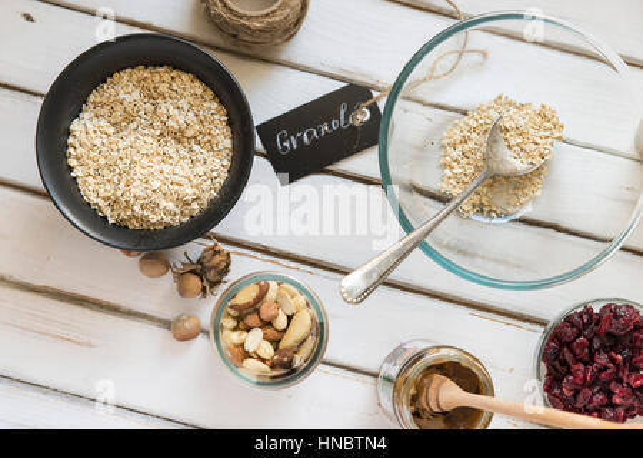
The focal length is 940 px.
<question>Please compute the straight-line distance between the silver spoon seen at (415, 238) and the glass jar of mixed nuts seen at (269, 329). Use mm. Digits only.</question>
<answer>128</answer>
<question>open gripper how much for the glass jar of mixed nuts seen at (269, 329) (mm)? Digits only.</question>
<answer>79</answer>
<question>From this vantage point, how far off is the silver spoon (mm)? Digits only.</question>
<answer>607</answer>
